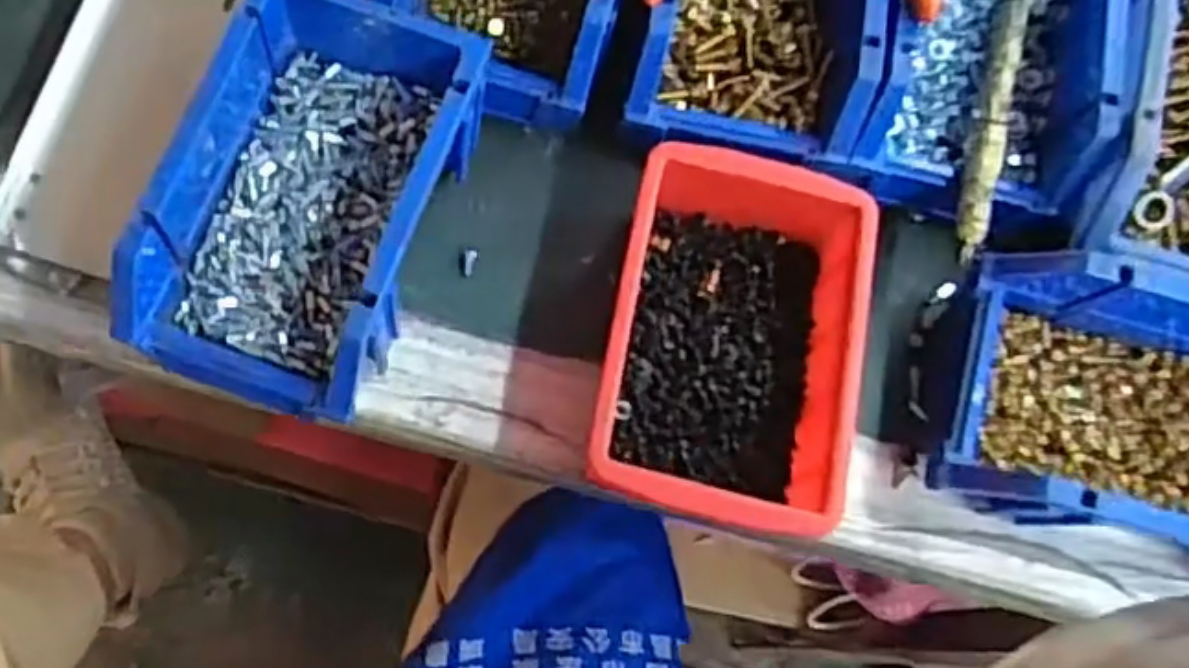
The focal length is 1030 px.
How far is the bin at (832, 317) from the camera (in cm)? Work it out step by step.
Edges: (775, 159), (707, 523)
Actual span ~ 15.4 cm
Apparent span = sqrt((775 - 707)**2 + (523 - 159)**2) = 370 px
Distance = focal length * actual span / apparent span = 1030 * 15.4 / 370 = 42.9 cm
